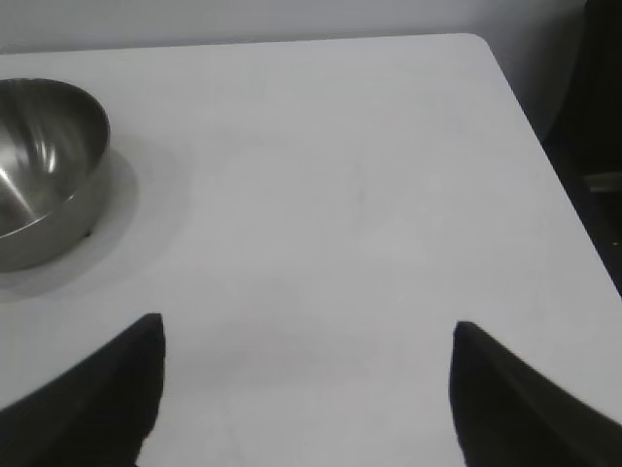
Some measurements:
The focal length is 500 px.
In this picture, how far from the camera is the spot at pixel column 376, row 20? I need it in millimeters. 727 millimeters.
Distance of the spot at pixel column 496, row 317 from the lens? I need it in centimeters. 42.5 centimeters.
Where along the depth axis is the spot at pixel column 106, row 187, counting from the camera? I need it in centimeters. 47.7 centimeters.
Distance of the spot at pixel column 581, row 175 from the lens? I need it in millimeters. 622 millimeters.
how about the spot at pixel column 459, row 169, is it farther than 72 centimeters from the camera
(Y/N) N.
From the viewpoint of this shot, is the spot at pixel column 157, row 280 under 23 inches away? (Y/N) Y.
